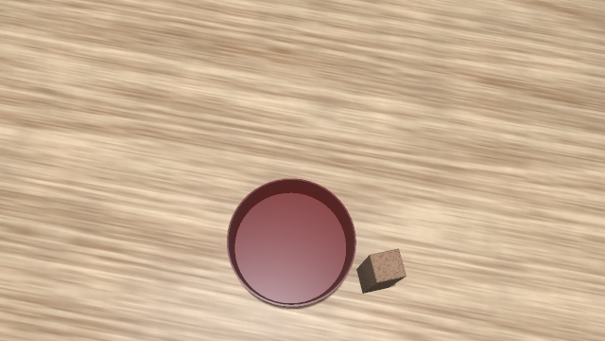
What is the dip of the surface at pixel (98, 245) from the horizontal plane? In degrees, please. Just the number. 0
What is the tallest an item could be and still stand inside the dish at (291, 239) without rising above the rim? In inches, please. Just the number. 1.1
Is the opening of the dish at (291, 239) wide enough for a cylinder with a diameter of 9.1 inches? no
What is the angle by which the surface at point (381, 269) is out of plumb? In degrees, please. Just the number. 90
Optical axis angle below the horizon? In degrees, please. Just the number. 70
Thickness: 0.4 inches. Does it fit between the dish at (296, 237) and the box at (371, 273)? no
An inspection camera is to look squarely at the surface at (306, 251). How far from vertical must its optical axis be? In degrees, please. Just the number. 0
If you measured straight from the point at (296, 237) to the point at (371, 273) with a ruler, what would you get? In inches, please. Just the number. 3.6
